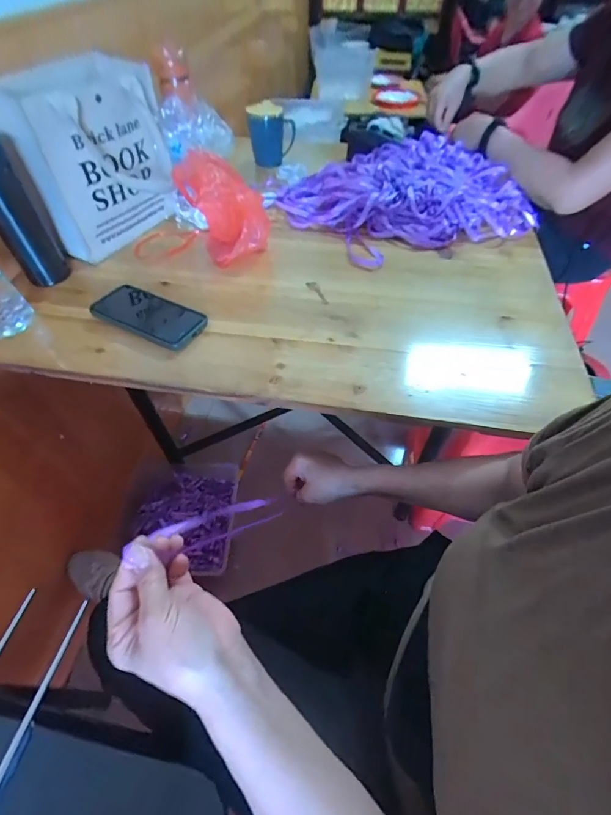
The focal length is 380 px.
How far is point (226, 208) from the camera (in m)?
0.580
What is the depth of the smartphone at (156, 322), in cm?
54.2
